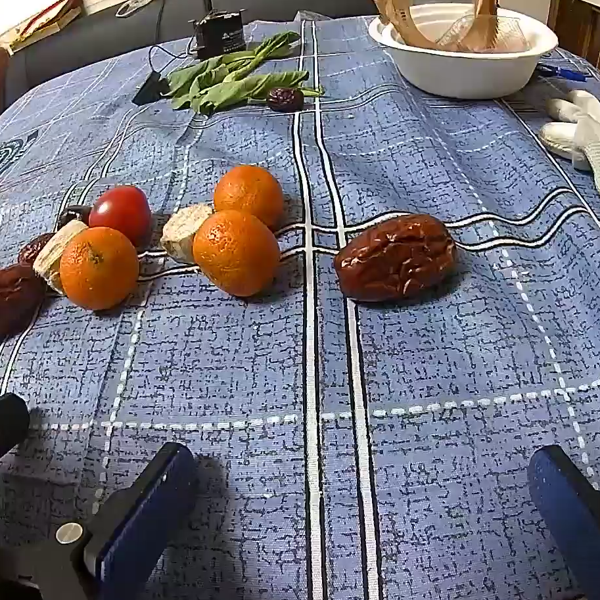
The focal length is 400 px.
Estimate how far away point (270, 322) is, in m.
0.14
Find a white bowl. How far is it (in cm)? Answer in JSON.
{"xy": [449, 75], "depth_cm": 23.9}
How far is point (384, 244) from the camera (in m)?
0.14
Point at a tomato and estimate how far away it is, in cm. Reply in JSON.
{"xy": [123, 208], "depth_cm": 16.0}
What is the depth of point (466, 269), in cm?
15.5
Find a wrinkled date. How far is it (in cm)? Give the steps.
Position in the image: (397, 259)
Opposite edges: (338, 279), (453, 241)
Size in the image = √((453 - 338)² + (279 - 241)²) = 121 px
Real size ≈ 4.4 cm
Depth = focal length × real size / size in the image = 400 × 4.4 / 121 = 14.5 cm
